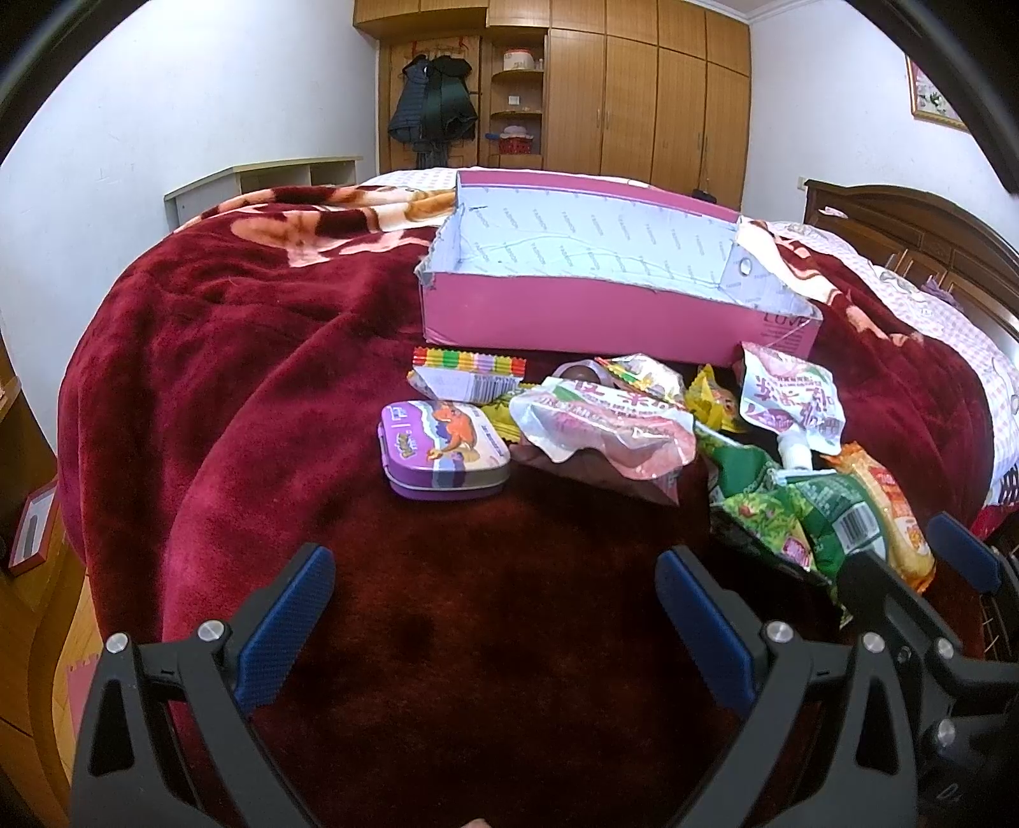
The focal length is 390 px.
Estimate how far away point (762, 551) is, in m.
0.107
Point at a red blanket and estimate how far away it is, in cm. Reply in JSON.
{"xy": [255, 355], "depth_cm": 20.6}
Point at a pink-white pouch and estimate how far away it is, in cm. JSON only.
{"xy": [605, 433], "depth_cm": 13.2}
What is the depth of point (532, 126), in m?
2.384
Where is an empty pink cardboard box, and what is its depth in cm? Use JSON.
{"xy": [593, 321], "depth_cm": 20.8}
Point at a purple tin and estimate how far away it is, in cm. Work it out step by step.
Pixel: (442, 450)
Edges: (381, 450), (508, 450)
Apparent span = 508 - 381 = 127 px
Physical span ≈ 4.8 cm
Depth = focal length * physical span / apparent span = 390 * 4.8 / 127 = 14.7 cm
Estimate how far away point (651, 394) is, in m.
0.171
